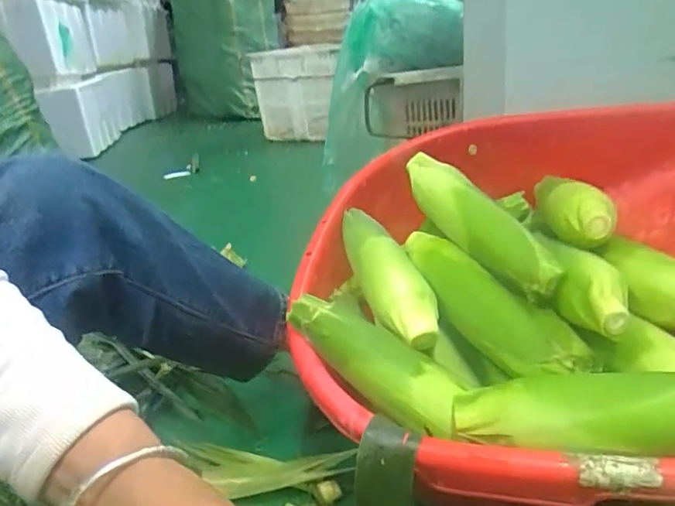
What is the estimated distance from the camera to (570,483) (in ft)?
1.037

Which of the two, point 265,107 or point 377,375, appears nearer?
point 377,375

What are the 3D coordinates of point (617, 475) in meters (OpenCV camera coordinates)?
(0.165, 0.132, 0.307)

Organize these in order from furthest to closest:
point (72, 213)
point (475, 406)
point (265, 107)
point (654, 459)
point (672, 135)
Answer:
point (265, 107)
point (672, 135)
point (72, 213)
point (475, 406)
point (654, 459)

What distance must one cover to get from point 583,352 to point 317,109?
6.116ft

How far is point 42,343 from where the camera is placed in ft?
0.944

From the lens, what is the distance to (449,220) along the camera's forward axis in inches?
20.21

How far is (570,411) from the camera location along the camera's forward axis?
1.095 ft

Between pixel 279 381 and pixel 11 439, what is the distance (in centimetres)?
48.5

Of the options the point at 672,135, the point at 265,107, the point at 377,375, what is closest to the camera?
the point at 377,375

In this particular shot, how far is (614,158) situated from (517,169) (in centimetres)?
11.8

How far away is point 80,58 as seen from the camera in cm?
253.4

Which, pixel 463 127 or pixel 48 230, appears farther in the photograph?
pixel 463 127

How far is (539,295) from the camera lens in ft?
1.461

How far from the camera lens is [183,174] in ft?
6.336

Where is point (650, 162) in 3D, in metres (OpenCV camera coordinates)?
(0.387, -0.111, 0.641)

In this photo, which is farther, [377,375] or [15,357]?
[377,375]

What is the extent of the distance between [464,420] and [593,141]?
17.43 inches

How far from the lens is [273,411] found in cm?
69.0

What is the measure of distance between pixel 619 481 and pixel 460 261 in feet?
0.733

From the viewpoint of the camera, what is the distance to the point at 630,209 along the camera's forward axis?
0.626 meters

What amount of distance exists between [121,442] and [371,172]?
1.513 ft

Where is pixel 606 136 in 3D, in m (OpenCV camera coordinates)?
(0.331, -0.143, 0.638)
